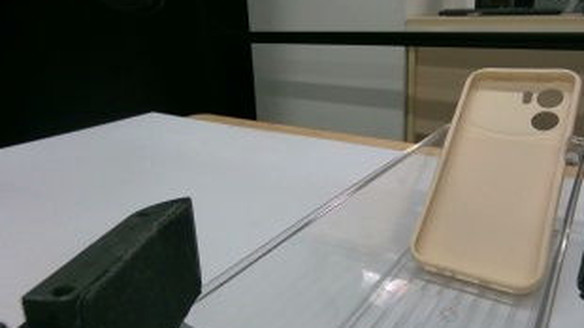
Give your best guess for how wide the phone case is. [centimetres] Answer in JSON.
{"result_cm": 7.9}

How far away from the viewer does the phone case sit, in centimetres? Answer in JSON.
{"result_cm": 25.9}

